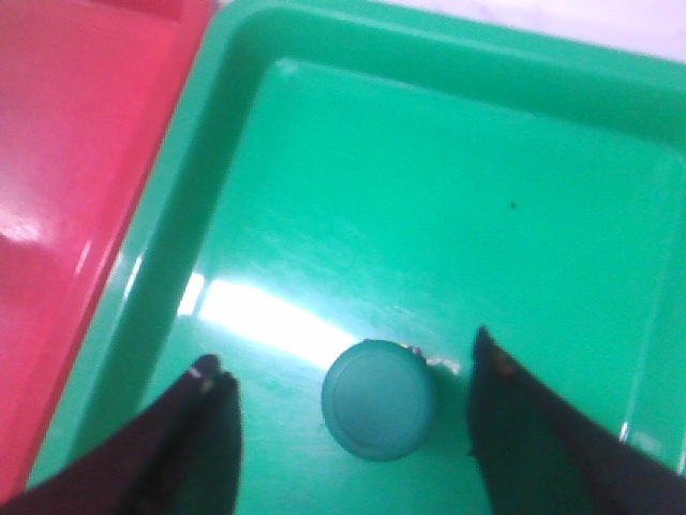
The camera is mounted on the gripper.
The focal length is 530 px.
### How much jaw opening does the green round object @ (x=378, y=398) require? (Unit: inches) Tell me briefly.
Close to 1.5 inches.

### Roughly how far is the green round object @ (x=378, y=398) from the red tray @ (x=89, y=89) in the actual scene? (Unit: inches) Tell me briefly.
Around 9.7 inches.

